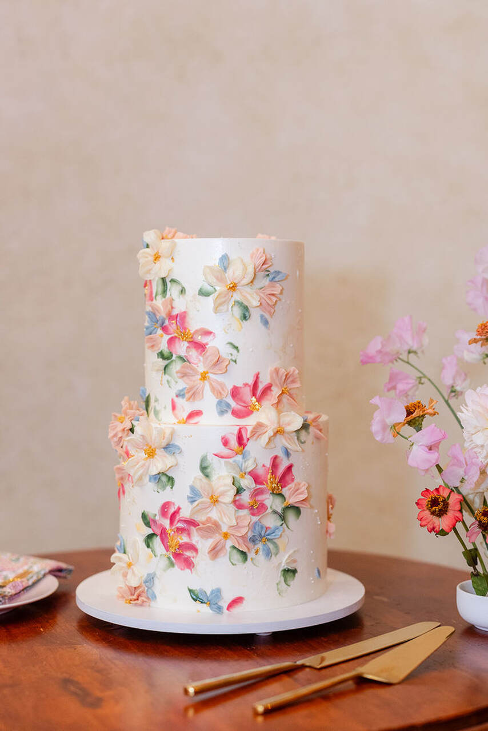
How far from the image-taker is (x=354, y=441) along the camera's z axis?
1941mm

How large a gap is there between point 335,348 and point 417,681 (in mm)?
1196

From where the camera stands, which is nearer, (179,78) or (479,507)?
(479,507)

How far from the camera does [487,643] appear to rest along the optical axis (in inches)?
37.6

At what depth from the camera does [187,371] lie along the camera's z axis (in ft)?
3.46

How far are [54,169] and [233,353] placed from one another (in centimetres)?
114

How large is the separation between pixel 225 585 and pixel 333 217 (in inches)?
45.1

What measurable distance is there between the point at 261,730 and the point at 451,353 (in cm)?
130

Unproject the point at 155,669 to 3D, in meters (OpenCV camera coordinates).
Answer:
(-0.09, 0.32, 0.87)

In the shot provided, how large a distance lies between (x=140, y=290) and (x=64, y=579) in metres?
0.91

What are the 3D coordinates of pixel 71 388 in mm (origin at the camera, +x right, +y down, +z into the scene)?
(-419, 55, 2016)

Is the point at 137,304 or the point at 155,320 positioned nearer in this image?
the point at 155,320

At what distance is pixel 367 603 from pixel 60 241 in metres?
1.23

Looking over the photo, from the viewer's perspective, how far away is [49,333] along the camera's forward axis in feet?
6.59

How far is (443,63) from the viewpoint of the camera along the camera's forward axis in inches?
72.7

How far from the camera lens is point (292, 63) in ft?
6.39

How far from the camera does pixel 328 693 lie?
2.61 feet

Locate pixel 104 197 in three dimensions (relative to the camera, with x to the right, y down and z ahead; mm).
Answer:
(-337, -405, 2004)

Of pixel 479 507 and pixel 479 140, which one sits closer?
pixel 479 507

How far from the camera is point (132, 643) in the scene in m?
0.96

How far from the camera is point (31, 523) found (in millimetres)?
2018
